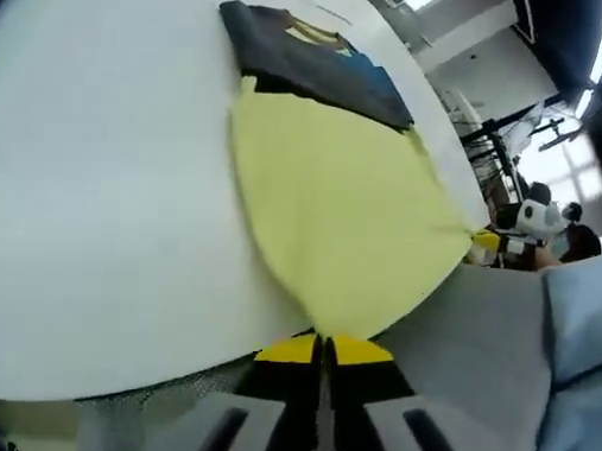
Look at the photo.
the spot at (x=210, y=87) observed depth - 185 millimetres
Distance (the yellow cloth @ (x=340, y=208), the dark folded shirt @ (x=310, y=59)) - 212 millimetres
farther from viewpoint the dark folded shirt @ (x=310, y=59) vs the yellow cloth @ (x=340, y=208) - the dark folded shirt
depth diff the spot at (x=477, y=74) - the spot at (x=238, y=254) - 2989 millimetres
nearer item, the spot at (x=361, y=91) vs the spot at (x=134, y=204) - the spot at (x=134, y=204)
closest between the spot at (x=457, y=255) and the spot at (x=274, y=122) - the spot at (x=274, y=122)
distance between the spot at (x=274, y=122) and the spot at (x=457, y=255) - 281 millimetres
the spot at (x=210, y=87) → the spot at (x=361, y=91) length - 228 millimetres
